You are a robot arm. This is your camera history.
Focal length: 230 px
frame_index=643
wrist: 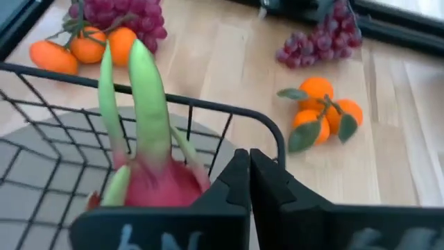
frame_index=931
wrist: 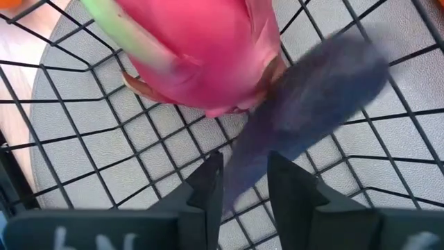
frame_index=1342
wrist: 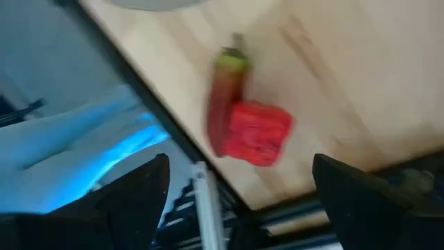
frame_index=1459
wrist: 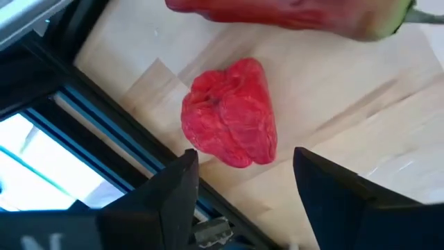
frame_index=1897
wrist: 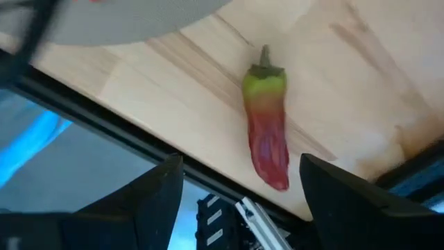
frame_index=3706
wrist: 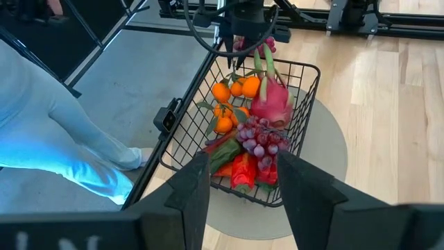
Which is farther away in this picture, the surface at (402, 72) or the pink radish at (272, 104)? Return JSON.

{"result": "surface at (402, 72)"}

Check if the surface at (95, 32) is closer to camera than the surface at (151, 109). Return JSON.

{"result": false}

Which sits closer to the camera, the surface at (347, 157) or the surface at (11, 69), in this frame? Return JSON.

{"result": "surface at (347, 157)"}

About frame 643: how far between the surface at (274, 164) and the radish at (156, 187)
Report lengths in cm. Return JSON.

{"result_cm": 7.4}

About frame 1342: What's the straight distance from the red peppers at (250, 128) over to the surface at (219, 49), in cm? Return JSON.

{"result_cm": 9.9}

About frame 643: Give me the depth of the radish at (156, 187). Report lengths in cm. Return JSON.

{"result_cm": 12.9}

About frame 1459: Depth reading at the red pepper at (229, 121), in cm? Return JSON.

{"result_cm": 12.5}

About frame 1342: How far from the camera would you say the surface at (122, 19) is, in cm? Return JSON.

{"result_cm": 26.9}

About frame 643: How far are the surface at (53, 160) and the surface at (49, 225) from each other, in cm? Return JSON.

{"result_cm": 6.1}

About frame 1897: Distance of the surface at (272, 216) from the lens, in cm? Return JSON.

{"result_cm": 29.7}

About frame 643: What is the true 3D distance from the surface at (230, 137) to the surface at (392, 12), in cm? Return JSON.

{"result_cm": 39.0}

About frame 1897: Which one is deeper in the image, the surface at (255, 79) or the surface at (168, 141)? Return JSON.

{"result": "surface at (168, 141)"}

